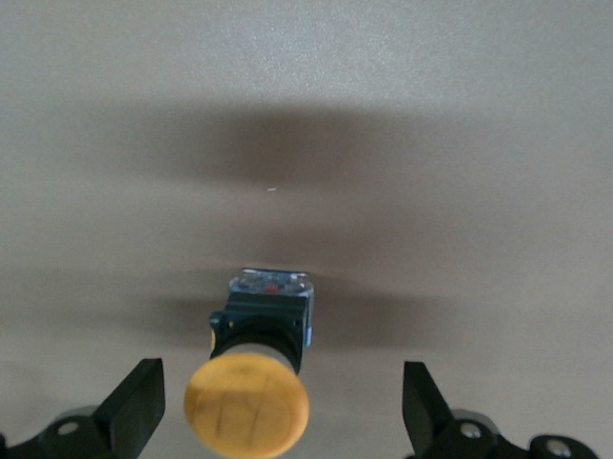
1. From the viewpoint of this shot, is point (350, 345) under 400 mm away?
Yes.
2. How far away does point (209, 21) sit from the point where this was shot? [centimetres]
The range from the camera to point (209, 21) is 16.1 cm.
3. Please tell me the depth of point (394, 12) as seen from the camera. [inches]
The camera is separated from point (394, 12) by 6.2 in.
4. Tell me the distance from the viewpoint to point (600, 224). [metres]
Measured from the camera, point (600, 224) is 0.183 m away.
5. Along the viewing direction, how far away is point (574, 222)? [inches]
Point (574, 222) appears at a camera distance of 7.2 in.
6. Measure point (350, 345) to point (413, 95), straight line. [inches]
The Euclidean distance from point (350, 345) to point (413, 95) measures 4.8 in.
